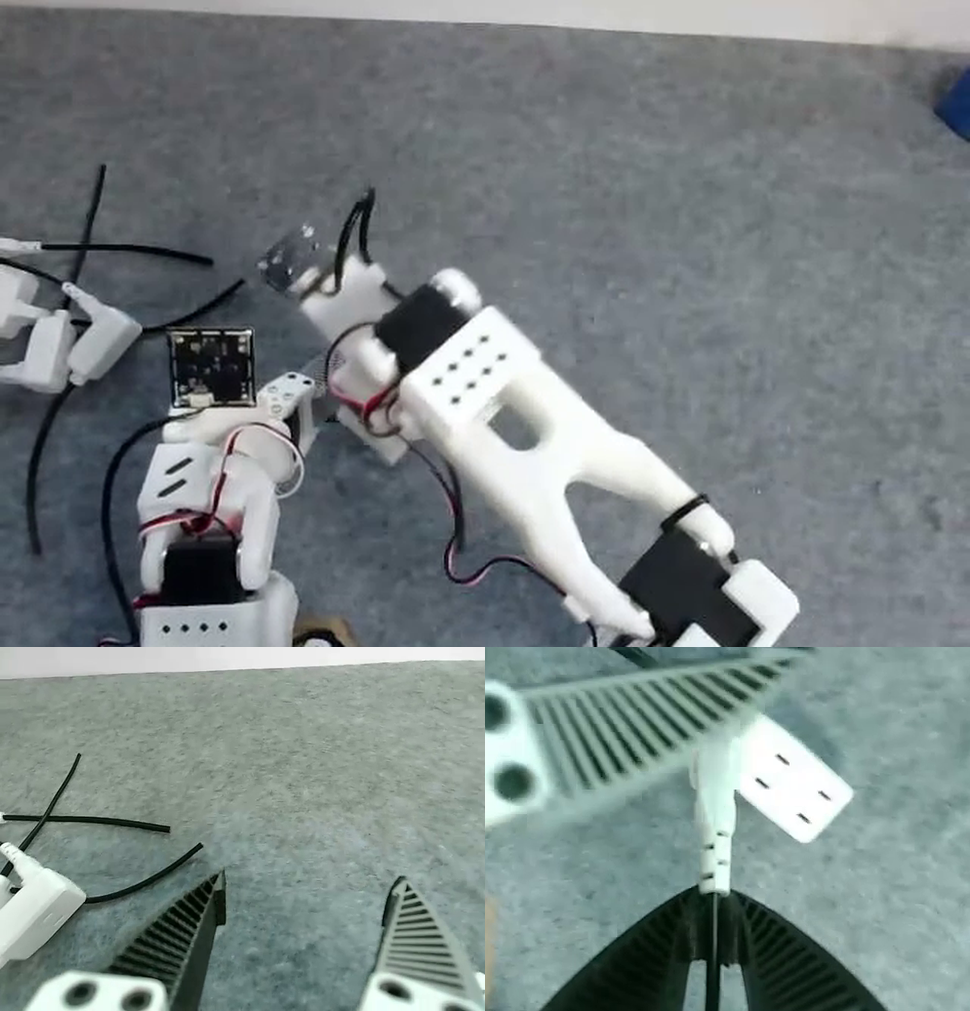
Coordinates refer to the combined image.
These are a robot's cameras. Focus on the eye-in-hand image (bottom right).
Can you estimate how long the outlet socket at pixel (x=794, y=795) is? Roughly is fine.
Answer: My estimate is 4 cm.
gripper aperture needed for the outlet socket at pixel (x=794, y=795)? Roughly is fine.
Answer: Roughly 3 cm.
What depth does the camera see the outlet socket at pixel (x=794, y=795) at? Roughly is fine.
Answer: Depth: 17 cm.
